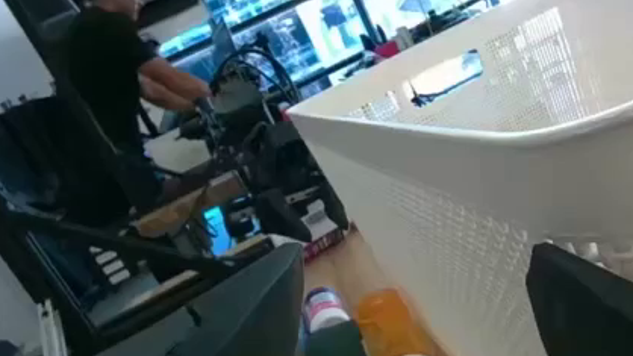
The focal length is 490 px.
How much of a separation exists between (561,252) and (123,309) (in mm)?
816

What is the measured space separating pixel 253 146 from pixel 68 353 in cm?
41.9

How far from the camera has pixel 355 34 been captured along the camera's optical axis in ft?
13.081

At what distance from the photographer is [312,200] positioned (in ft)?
2.025

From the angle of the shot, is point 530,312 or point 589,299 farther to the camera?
point 530,312

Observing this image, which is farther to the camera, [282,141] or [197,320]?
[282,141]

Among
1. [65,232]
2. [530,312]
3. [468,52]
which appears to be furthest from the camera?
[65,232]

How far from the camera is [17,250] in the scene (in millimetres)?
733

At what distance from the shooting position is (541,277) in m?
0.094

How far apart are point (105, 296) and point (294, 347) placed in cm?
83.1

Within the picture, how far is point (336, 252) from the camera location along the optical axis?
2.200 ft

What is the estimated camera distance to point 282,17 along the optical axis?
3.938 meters

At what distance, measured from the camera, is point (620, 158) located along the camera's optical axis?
0.088 meters

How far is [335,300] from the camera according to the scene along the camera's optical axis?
0.488 m

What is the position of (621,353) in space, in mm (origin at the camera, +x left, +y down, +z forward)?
(-45, 26, 67)

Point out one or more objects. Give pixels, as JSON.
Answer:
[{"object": "person", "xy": [111, 44]}]

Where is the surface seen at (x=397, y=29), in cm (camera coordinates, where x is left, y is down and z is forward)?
(-66.3, -120.2, 396.8)
